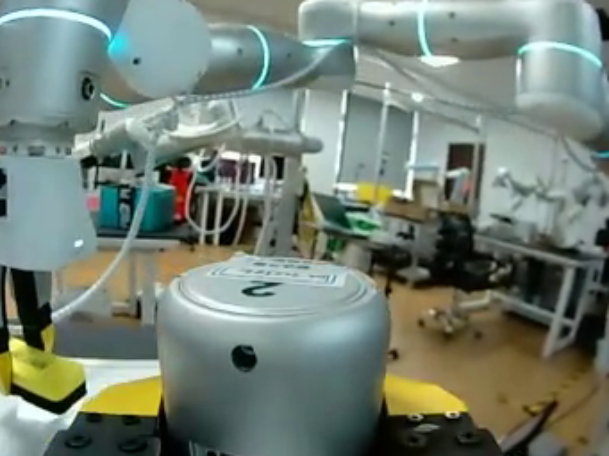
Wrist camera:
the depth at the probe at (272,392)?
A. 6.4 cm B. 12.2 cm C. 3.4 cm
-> A
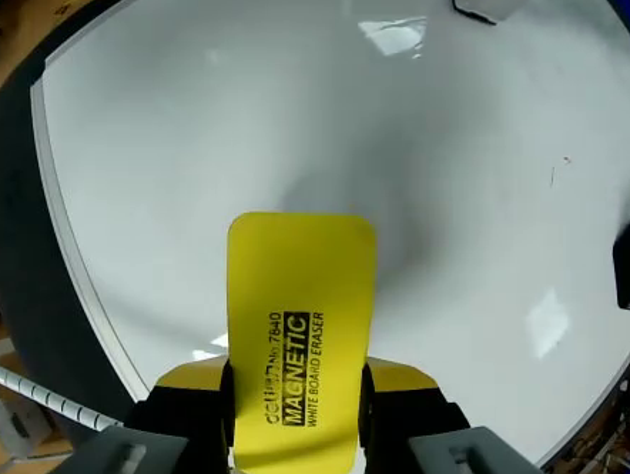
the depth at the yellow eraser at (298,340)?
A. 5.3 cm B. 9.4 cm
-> B
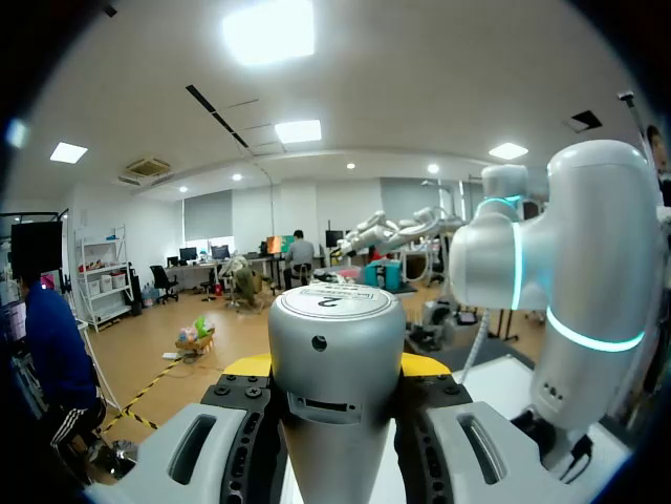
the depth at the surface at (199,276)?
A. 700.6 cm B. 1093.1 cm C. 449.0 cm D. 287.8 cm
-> C
